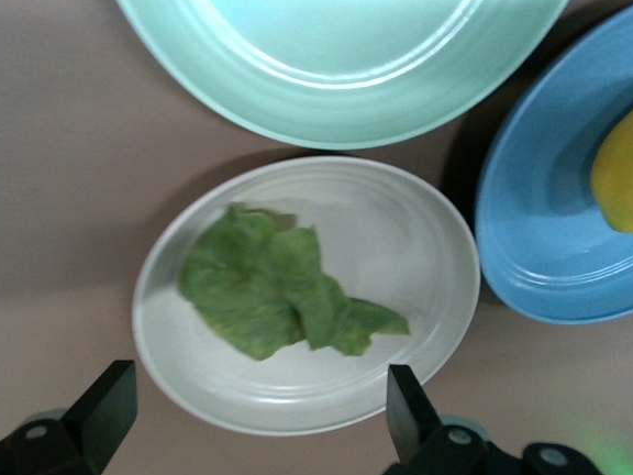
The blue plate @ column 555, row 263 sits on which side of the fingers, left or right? right
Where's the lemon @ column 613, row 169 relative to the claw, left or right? right
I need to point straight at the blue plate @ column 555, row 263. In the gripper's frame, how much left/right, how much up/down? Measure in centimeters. right: 18.4 cm / up: 2.6 cm
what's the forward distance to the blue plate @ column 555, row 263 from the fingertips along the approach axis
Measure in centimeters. 11.4 cm
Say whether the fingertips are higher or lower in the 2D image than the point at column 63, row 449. higher
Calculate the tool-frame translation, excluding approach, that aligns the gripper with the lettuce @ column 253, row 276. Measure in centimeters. left: 0.9 cm / up: 2.8 cm
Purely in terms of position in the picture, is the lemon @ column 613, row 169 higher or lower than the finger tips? higher
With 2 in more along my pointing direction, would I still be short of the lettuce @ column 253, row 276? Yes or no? yes
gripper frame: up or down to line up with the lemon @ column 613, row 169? up
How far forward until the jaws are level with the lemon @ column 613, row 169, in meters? 0.069 m
